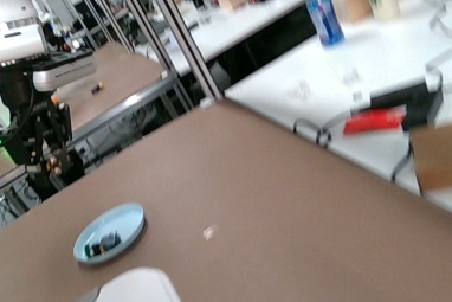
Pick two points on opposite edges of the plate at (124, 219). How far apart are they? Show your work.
Real size ≈ 18.7 cm
Opposite edges: (77, 260), (144, 209)
Apparent size = √((144 − 77)² + (260 − 209)²) = 84 px
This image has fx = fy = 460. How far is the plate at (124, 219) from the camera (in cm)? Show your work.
Depth = focal length × real size ÷ apparent size = 460 × 18.7 ÷ 84 = 102.4 cm
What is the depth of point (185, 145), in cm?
130.8
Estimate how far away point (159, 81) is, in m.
2.112
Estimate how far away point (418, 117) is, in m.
0.816
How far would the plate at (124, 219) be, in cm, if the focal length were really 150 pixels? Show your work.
Depth = focal length × real size ÷ apparent size = 150 × 18.7 ÷ 84 = 33.4 cm
